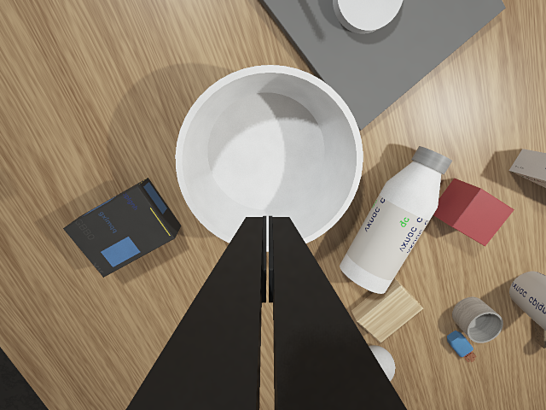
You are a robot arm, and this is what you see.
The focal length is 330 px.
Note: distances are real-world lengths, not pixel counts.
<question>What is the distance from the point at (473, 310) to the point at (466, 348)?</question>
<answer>2 in</answer>
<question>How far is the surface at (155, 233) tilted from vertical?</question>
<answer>90 degrees</answer>
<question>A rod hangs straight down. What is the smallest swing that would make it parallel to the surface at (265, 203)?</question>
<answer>90 degrees</answer>
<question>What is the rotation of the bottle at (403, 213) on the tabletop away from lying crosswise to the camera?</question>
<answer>65 degrees</answer>
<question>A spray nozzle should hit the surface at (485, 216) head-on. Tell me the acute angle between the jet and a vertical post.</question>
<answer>0 degrees</answer>
